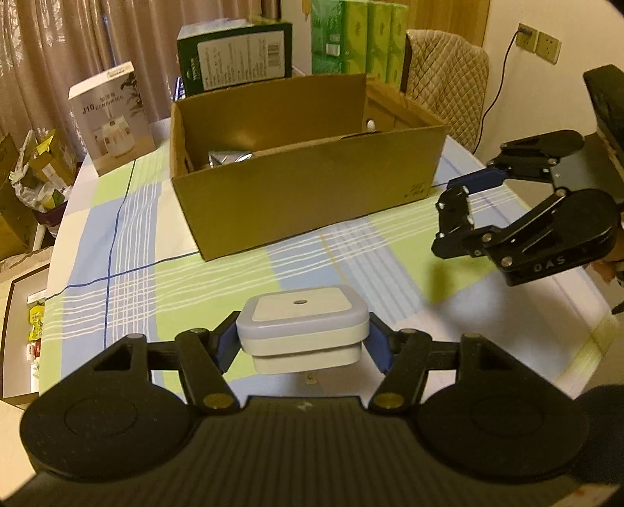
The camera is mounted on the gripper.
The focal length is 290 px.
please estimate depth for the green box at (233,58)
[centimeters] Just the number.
41.5
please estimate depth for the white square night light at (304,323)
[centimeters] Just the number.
11.7
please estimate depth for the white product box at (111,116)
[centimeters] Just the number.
40.1
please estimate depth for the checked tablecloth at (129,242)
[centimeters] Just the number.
35.7
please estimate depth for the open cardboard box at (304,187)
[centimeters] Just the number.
30.7
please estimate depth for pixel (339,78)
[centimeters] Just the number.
42.8
